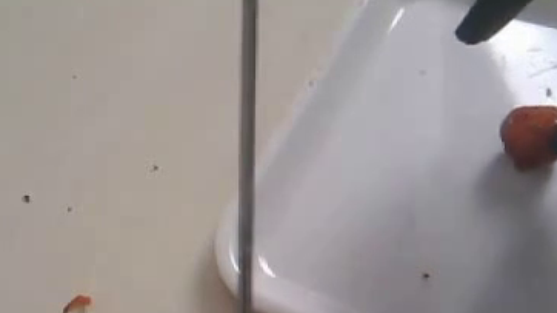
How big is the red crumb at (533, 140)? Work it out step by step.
True span ≈ 2.2 cm
Edge pixels: (533, 107), (533, 167)
Apparent span = 167 − 107 = 60 px
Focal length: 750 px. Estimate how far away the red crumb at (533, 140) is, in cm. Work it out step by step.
Distance = focal length × true span / apparent span = 750 × 2.2 / 60 = 27.5 cm
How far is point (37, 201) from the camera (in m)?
0.308
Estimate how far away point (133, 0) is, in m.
0.363
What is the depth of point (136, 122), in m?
0.324
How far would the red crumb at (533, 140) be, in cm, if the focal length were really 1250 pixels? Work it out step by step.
Distance = focal length × true span / apparent span = 1250 × 2.2 / 60 = 45.8 cm
